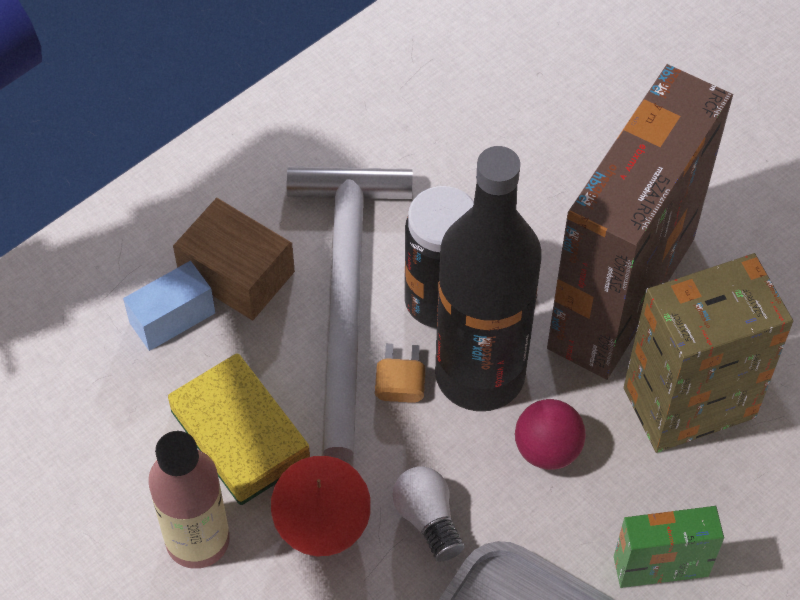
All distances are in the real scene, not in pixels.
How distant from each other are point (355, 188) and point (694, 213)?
29.4 cm

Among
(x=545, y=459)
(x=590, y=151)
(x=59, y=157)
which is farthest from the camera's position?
(x=59, y=157)

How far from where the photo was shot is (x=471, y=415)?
146.4 cm

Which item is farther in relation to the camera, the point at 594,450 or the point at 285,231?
the point at 285,231

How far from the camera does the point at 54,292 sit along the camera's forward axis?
152.3 cm

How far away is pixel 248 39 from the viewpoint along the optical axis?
2.56 m

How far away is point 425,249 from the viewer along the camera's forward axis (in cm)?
140.7

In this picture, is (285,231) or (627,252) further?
(285,231)

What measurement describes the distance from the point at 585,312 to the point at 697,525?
195 mm

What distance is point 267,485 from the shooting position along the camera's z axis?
56.10 inches

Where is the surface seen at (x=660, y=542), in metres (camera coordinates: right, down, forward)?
(0.194, 0.181, 1.323)

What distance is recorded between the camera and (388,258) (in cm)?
154.2

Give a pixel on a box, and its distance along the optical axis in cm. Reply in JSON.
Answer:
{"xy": [668, 546], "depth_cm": 132.5}

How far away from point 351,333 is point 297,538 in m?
0.20

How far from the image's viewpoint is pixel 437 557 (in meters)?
1.37

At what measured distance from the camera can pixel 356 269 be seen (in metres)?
1.51

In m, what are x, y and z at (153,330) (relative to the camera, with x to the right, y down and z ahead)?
(-0.205, 0.025, 1.473)

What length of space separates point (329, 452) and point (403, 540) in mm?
93
